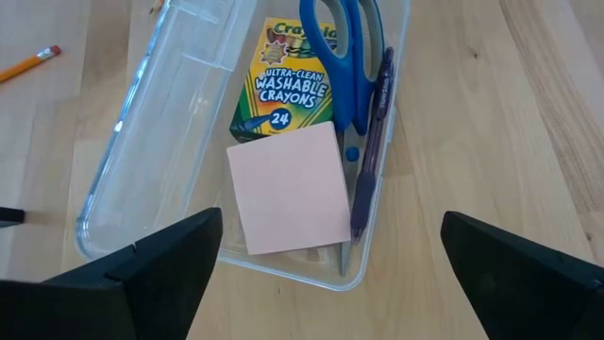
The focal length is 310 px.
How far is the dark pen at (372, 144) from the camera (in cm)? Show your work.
Physical size ~ 13.6 cm
Endpoints: (355, 244), (389, 47)
Apparent size = sqrt((389 - 355)**2 + (244 - 47)**2) = 200 px
Depth = focal length * physical size / apparent size = 310 * 13.6 / 200 = 21.1 cm
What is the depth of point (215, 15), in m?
0.288
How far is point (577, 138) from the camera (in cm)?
20.8
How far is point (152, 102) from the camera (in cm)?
27.1
